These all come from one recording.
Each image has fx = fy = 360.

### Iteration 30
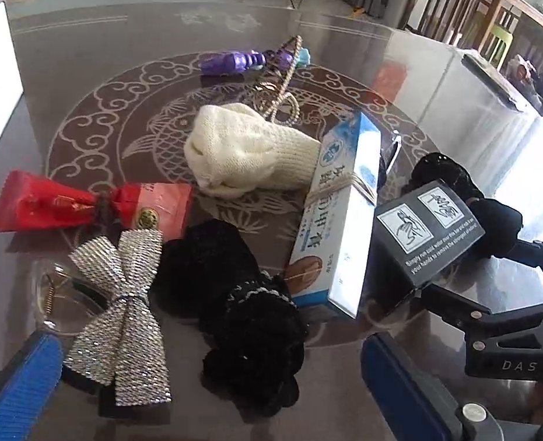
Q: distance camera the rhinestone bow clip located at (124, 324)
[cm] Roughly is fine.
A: 14 centimeters
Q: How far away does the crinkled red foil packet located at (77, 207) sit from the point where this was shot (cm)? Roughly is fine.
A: 18 centimeters
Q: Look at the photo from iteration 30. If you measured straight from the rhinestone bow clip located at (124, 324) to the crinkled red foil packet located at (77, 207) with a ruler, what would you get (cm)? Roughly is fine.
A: 8 centimeters
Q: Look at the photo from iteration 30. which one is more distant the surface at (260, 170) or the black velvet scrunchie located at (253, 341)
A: The surface at (260, 170)

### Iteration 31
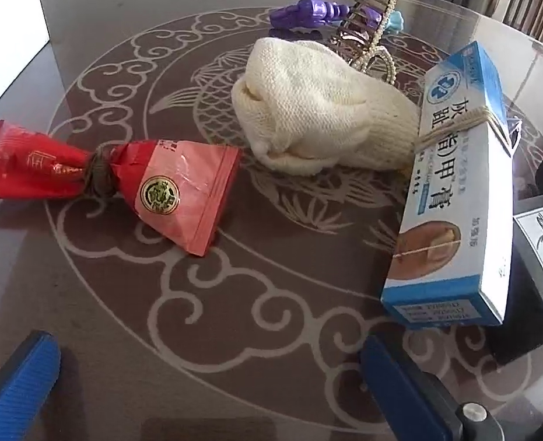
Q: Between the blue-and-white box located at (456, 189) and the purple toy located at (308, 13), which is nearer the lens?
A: The blue-and-white box

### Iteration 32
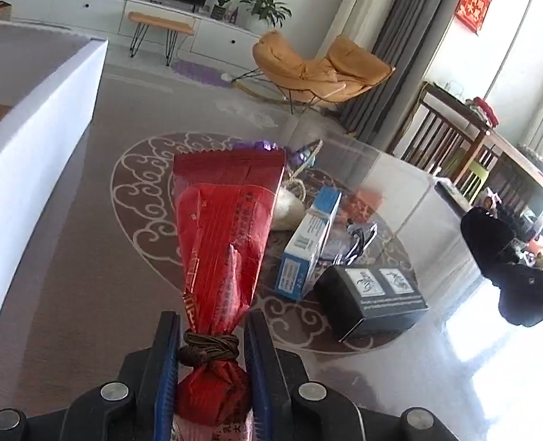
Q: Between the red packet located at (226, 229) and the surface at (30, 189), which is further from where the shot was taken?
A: The surface at (30, 189)

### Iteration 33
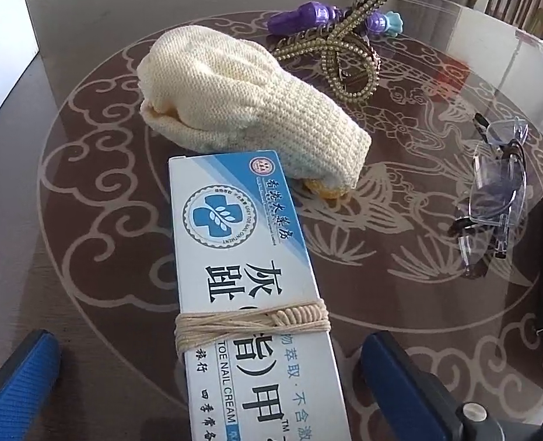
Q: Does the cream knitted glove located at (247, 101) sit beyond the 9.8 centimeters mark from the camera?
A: Yes

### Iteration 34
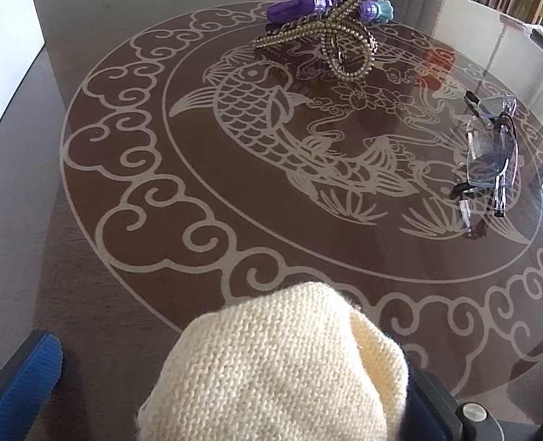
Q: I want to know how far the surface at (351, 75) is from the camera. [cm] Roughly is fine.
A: 20 centimeters
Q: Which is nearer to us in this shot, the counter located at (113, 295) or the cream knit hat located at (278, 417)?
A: The cream knit hat
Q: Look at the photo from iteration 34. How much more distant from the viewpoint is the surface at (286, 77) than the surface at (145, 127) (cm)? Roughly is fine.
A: 4 centimeters
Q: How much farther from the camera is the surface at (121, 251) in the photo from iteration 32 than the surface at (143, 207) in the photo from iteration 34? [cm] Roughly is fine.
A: 10 centimeters

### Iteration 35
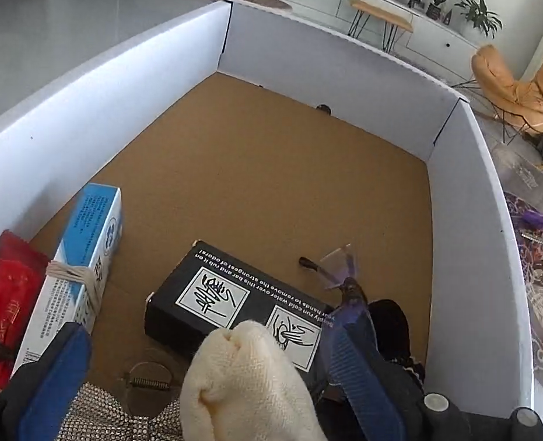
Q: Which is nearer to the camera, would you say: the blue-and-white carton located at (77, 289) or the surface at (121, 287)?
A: The blue-and-white carton located at (77, 289)
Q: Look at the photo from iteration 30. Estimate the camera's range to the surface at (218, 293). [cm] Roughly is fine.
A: 16 centimeters
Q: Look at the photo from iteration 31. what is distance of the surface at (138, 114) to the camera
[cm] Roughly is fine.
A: 17 centimeters
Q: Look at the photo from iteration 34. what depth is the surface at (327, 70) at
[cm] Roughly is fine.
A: 22 centimeters
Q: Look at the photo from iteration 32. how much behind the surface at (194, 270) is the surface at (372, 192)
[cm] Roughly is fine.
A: 44 centimeters
